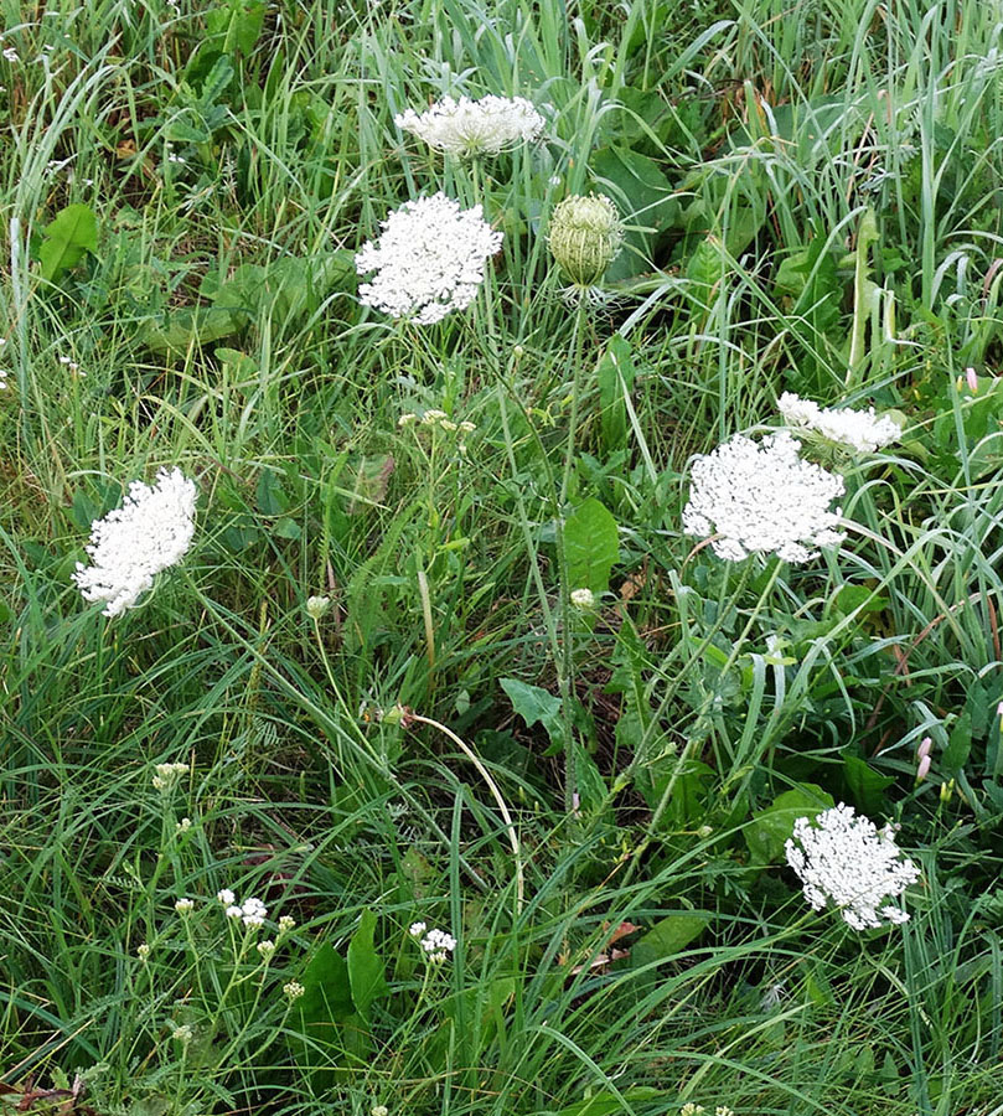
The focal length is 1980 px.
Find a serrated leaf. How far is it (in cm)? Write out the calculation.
Location: (590, 547)
Endpoints: (589, 588), (592, 499)
Span in pixels = √((592 − 589)² + (588 − 499)²) = 89 px
Real span ≈ 5.4 cm
Distance = focal length × real span ÷ span in pixels = 1980 × 5.4 ÷ 89 = 120.1 cm
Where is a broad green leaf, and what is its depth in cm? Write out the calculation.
Location: (365, 966)
Endpoints: (365, 910), (366, 1021)
Span in pixels = √((366 − 365)² + (1021 − 910)²) = 111 px
Real span ≈ 5.6 cm
Distance = focal length × real span ÷ span in pixels = 1980 × 5.6 ÷ 111 = 99.9 cm
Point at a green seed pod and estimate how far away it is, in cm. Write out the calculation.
Location: (585, 237)
Endpoints: (582, 285), (590, 194)
Span in pixels = √((590 − 582)² + (285 − 194)²) = 91 px
Real span ≈ 4.5 cm
Distance = focal length × real span ÷ span in pixels = 1980 × 4.5 ÷ 91 = 97.9 cm
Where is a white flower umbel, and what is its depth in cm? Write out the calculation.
Location: (763, 500)
Endpoints: (689, 489), (841, 512)
Span in pixels = √((841 − 689)² + (512 − 489)²) = 154 px
Real span ≈ 7.5 cm
Distance = focal length × real span ÷ span in pixels = 1980 × 7.5 ÷ 154 = 96.4 cm
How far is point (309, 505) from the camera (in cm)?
129.0
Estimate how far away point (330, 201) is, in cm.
153.0
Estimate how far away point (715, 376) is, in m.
1.400
